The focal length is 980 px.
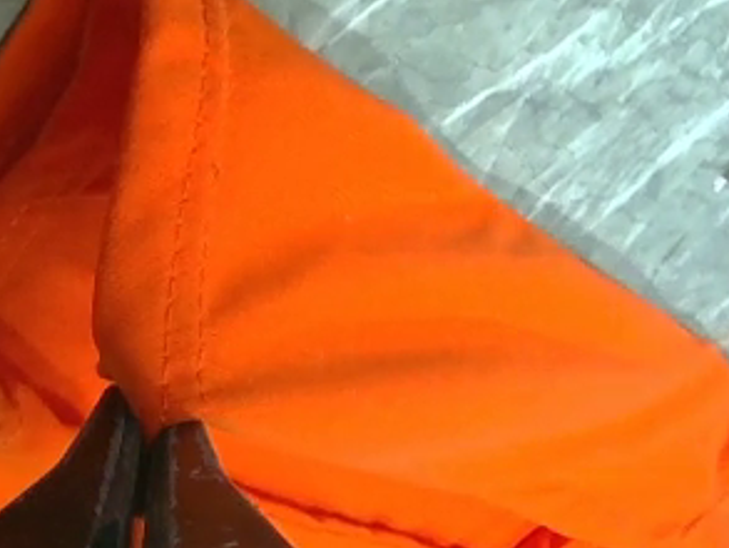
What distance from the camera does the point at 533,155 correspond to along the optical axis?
284 millimetres

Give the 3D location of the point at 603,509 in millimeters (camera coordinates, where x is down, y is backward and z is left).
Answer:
(100, -433, -99)

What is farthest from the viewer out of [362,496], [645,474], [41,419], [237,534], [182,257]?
[645,474]

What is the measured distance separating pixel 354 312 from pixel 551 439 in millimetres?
142

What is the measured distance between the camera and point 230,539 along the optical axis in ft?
0.286

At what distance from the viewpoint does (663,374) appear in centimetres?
41.3

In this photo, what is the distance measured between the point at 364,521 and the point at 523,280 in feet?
0.358

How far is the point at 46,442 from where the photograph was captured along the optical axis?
18.1cm

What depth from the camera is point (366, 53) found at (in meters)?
0.213

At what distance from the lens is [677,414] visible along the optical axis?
0.445m

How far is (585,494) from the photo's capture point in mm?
412

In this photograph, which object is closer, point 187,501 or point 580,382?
point 187,501

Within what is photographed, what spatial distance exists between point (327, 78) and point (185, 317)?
0.075 metres

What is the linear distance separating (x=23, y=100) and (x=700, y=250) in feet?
1.032

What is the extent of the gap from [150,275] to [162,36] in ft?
0.129

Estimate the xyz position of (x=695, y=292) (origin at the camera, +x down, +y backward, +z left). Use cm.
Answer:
(0.8, -43.8, -13.7)

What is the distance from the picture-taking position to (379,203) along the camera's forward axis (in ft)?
0.763

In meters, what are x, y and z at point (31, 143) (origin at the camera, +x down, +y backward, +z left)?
(-0.023, -0.166, 0.059)

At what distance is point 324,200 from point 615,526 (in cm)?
29.2

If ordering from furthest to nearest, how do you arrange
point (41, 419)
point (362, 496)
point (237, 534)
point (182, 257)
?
point (362, 496) > point (41, 419) > point (182, 257) > point (237, 534)

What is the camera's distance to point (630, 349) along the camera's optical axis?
37.9cm

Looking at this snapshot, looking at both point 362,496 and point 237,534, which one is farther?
point 362,496

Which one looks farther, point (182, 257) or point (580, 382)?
point (580, 382)
